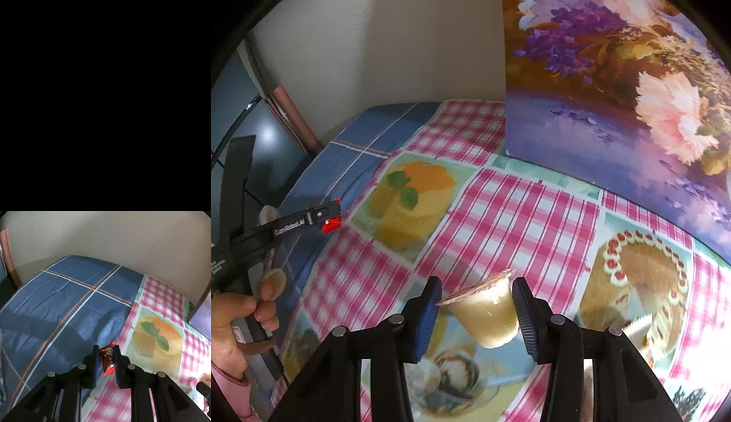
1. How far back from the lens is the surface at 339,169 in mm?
277mm from the camera.
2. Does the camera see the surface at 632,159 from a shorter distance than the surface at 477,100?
Yes.
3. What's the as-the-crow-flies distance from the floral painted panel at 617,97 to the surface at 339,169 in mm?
385mm
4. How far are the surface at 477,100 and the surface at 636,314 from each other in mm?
Just about 337mm.
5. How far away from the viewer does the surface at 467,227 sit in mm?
171mm.
